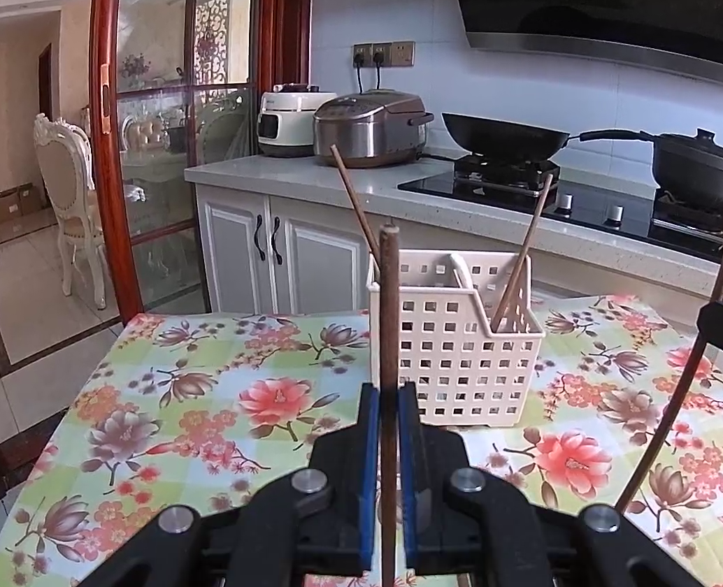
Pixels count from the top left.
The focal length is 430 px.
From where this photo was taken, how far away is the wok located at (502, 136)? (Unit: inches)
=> The camera is 33.1 in from the wok located at (502, 136).
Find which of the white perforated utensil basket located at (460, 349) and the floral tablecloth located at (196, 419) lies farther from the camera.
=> That would be the floral tablecloth.
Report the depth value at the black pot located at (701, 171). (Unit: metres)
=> Its depth is about 0.614 m.
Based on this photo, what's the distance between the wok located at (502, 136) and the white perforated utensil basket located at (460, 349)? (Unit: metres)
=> I'd say 0.662 m.
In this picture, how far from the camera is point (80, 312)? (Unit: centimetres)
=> Approximately 208.2 cm.
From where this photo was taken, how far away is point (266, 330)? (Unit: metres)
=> Estimated at 0.550 m.
